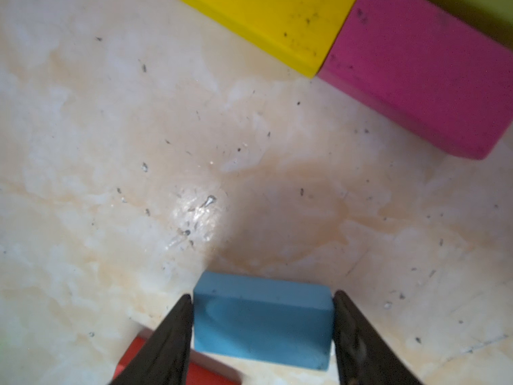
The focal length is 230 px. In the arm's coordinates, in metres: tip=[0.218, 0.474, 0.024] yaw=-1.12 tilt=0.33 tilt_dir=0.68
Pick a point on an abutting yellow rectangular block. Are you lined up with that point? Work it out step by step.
Abutting yellow rectangular block: pixel (267, 12)
Going straight down, the gripper lands at: (257, 309)
Gap right in the image ≈ 0.003 m
Gap up in the image ≈ 0.102 m
Image right, in the arm's axes = (cos(yaw), sin(yaw)) = (cos(-1.12), sin(-1.12)) = (0.436, -0.900)
Image up, in the arm's axes = (-sin(yaw), cos(yaw)) = (0.900, 0.436)
Move = gap right * image right + gap up * image up = 0.003 * (0.436, -0.900) + 0.102 * (0.900, 0.436) = (0.093, 0.042) m
Goal = tip + move = (0.218, 0.474) + (0.093, 0.042) = (0.311, 0.516) m
Distance to move = sqrt(0.093^2 + 0.042^2) = 0.102 m
Lined up (within 0.02 m)? 0.102 >= 0.02, so no
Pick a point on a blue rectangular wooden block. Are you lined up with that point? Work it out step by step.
Blue rectangular wooden block: pixel (262, 324)
Going straight down, the gripper lands at: (257, 309)
Gap right in the image ≈ 0.002 m
Gap up in the image ≈ -0.003 m
Image right, in the arm's axes = (cos(yaw), sin(yaw)) = (cos(-1.12), sin(-1.12)) = (0.436, -0.900)
Image up, in the arm's axes = (-sin(yaw), cos(yaw)) = (0.900, 0.436)
Move = gap right * image right + gap up * image up = 0.002 * (0.436, -0.900) + (-0.003) * (0.900, 0.436) = (-0.002, -0.003) m
Goal = tip + move = (0.218, 0.474) + (-0.002, -0.003) = (0.216, 0.471) m
Distance to move = sqrt((-0.002)^2 + (-0.003)^2) = 0.004 m
Lined up (within 0.02 m)? 0.004 < 0.02, so yes
